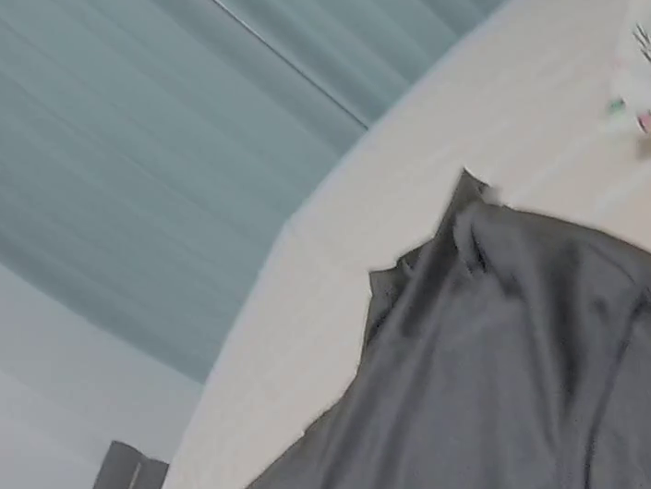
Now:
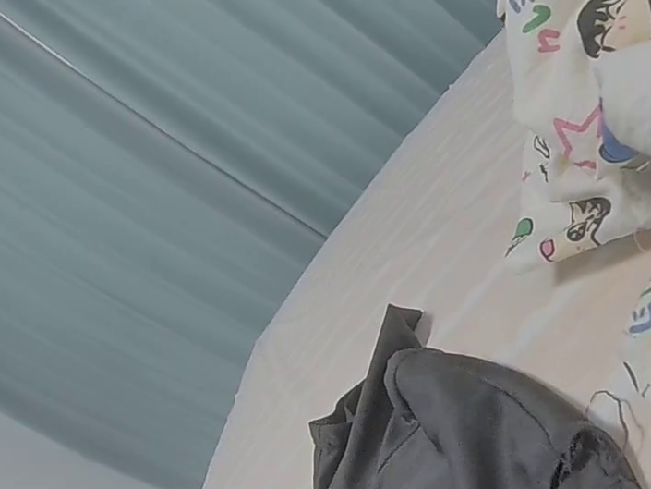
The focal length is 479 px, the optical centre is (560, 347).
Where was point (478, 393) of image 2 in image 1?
[560, 239]
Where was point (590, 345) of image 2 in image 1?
out of view
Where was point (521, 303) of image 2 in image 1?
[602, 174]
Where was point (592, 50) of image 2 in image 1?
out of view
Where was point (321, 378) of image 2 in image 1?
[366, 247]
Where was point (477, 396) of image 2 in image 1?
[559, 241]
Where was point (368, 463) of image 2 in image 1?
[426, 310]
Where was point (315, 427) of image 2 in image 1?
[374, 277]
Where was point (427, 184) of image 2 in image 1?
[494, 78]
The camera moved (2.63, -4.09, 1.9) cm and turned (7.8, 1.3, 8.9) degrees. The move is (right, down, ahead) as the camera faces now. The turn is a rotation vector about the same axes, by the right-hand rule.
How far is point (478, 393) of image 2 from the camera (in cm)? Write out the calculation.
Match in image 1: (560, 239)
Lens distortion: small
With the camera's turn undone = (560, 239) rotated by (-7.8, -1.3, -8.9) degrees = (538, 308)
Parallax in y = 308 − 393 = -85 px
Pixels from centre = 308 − 347 = -39 px
Depth = (focal length × move down − pixels from centre × move ahead) / parallax = (479 × (-4.09) − (-39) × 1.9) / (-85) = (-1959.11 − (-74.1)) / (-85) = -1885.01 / (-85) = 22.2 cm
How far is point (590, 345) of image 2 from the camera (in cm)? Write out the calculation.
Match in image 1: out of view, so can't triangulate
Depth ≈ 20.7 cm
